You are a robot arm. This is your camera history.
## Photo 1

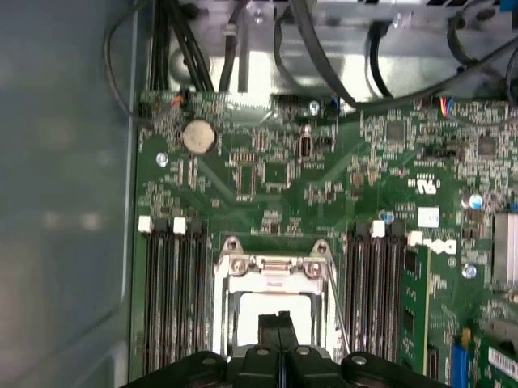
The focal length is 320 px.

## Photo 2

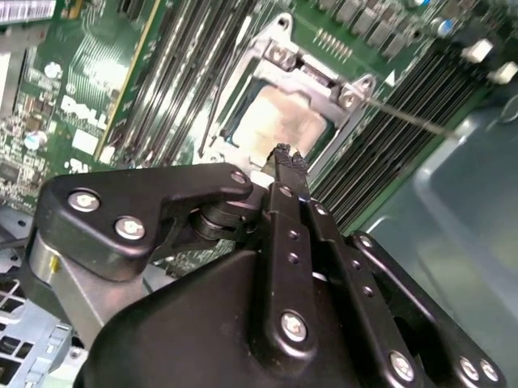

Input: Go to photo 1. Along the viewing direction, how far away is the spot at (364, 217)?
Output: about 20.1 centimetres
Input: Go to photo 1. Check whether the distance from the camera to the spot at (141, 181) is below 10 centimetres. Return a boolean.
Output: false
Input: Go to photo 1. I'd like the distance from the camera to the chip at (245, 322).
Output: about 19.3 centimetres
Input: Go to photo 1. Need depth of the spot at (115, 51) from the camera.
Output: about 17.5 centimetres
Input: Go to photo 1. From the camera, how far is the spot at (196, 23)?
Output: about 22.1 centimetres
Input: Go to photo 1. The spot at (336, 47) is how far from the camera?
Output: about 21.7 centimetres
